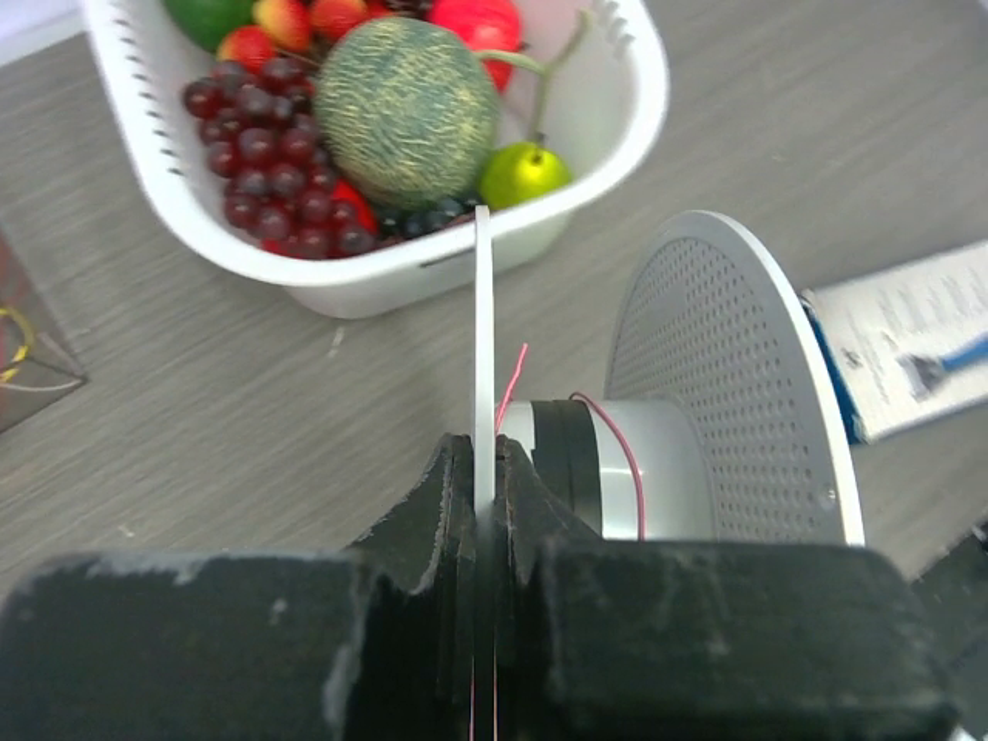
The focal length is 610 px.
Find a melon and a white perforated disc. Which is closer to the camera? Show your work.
Melon: pixel (406, 107), depth ≈ 35.3 cm
White perforated disc: pixel (715, 340), depth ≈ 16.0 cm
Compare the depths: 16.0 < 35.3
Closer: white perforated disc
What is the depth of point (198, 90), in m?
0.358
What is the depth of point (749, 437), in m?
0.140
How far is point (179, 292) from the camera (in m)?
0.437
